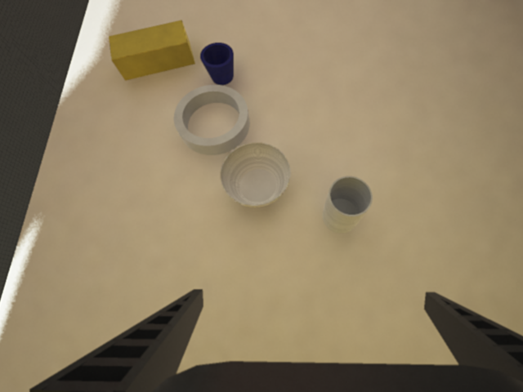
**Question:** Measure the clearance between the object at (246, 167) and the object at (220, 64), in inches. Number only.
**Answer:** 5

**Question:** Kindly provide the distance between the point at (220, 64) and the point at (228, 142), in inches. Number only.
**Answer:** 6

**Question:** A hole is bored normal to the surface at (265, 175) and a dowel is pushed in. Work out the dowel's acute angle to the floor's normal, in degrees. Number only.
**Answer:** 1

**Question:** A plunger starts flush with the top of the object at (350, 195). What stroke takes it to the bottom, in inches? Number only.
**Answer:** 2

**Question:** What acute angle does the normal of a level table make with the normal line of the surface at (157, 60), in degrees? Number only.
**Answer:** 90

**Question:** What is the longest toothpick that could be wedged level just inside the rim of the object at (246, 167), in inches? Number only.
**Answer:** 3

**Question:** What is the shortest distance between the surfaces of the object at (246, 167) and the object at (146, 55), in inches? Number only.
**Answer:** 7

